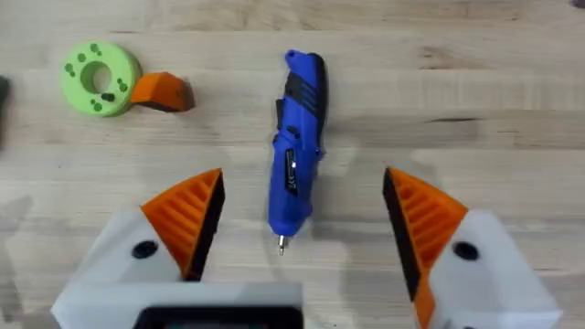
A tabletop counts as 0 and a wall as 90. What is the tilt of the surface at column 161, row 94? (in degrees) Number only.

86

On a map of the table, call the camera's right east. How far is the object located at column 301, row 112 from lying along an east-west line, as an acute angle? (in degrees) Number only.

84

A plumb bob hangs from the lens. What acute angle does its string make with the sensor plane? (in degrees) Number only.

85

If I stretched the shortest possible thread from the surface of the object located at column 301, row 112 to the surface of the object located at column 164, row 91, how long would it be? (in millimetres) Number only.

104

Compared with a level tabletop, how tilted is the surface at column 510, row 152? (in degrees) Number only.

0

